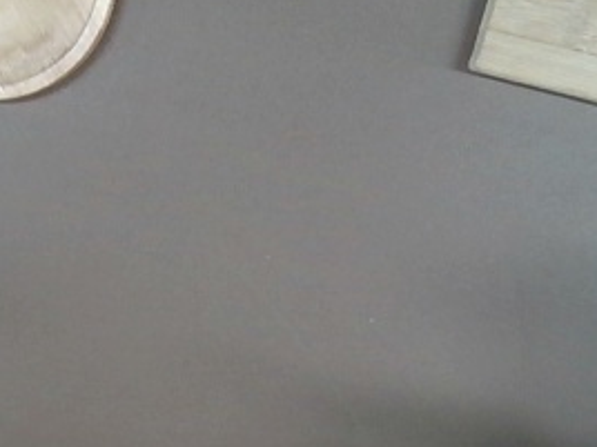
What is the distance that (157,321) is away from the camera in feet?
1.631

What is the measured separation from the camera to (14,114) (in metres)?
0.480

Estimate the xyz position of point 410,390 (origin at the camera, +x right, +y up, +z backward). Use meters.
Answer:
(0.064, -0.097, -0.507)

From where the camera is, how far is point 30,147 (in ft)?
1.584

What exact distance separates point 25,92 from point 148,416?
201mm

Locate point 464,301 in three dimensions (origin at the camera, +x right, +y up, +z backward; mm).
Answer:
(92, -45, -502)

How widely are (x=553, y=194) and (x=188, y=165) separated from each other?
7.91 inches

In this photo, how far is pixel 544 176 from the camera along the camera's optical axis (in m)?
0.496

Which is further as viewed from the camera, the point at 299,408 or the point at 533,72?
the point at 299,408

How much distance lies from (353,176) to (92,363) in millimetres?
186

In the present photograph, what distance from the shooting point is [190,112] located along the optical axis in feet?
1.589

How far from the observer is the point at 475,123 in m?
0.491

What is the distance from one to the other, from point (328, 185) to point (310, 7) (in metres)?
0.096

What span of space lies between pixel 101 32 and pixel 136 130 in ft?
0.184

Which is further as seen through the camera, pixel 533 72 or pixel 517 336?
pixel 517 336

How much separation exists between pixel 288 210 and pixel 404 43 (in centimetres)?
10.8

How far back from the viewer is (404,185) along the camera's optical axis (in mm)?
493

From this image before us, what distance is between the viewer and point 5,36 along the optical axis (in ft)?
1.527

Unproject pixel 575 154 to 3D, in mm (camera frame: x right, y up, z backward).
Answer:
(147, 36, -495)

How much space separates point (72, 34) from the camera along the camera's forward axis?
46.6 cm
